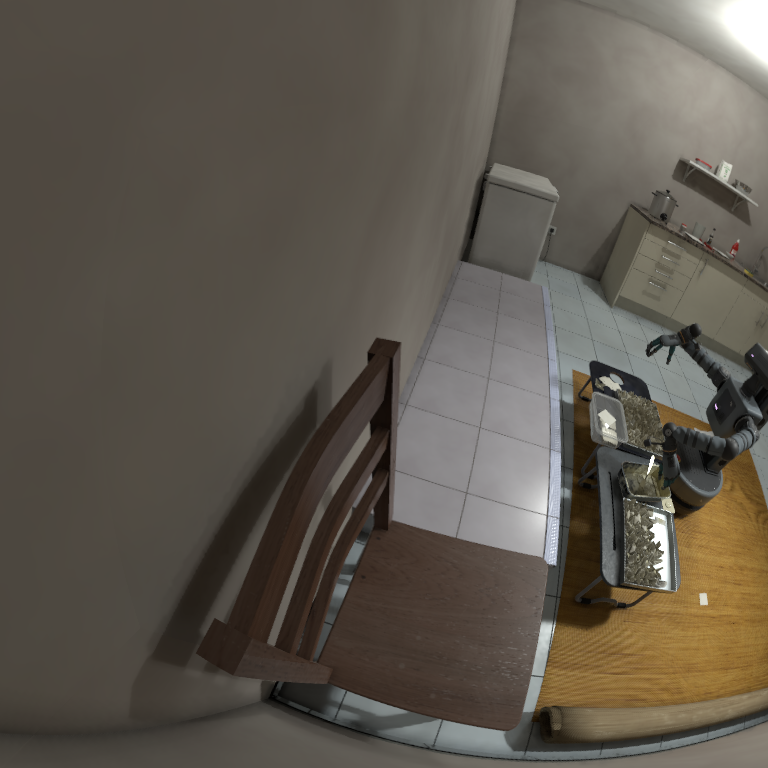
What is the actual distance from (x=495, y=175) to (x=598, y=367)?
1501mm

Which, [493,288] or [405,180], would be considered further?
[493,288]

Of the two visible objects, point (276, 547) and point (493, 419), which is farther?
point (493, 419)

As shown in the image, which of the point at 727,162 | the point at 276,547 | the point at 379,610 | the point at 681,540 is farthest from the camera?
the point at 727,162

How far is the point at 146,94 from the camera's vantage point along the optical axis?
0.333 feet

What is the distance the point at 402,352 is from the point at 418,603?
0.75 metres

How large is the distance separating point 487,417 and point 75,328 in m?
1.45

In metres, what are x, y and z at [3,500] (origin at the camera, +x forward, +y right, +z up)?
(0.089, -0.169, -0.052)

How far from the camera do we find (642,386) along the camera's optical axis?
62.11 inches

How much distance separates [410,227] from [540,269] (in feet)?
9.47

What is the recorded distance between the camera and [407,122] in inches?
18.11

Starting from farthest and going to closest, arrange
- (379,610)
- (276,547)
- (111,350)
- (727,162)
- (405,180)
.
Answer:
1. (727,162)
2. (379,610)
3. (405,180)
4. (276,547)
5. (111,350)

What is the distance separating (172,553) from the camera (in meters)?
0.23

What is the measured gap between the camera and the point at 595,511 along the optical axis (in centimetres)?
132.8

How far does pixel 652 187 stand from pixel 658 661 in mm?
3597

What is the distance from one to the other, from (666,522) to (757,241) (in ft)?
11.79

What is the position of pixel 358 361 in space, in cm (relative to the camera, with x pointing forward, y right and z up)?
(64.7, -4.6, 4.0)

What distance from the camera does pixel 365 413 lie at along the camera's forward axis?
0.43m

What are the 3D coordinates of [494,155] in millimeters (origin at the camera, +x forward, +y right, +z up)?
(2766, 1022, 2113)

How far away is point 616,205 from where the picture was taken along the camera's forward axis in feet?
8.61

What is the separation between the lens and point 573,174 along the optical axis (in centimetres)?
261.0

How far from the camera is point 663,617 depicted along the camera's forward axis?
947 mm

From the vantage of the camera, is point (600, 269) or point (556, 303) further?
point (600, 269)
